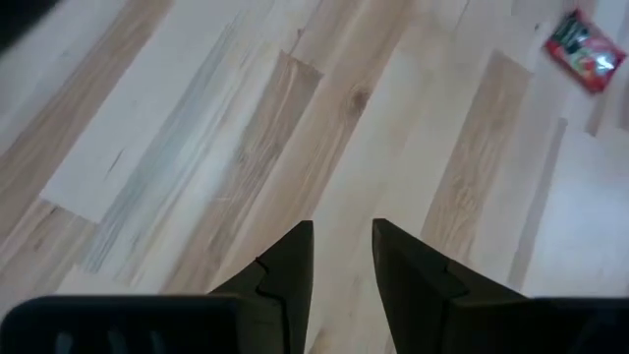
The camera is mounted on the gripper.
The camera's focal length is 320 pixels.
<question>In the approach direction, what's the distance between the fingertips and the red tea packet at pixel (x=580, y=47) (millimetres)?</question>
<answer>253 mm forward.</answer>
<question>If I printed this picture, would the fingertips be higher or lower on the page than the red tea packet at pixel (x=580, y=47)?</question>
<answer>In the picture, the fingertips appear lower than the red tea packet at pixel (x=580, y=47).</answer>
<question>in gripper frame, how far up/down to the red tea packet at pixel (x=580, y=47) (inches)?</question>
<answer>Shift 2.9 in up.</answer>
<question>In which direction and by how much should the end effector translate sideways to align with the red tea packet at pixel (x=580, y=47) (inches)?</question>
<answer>10.2 in to the right or so.</answer>
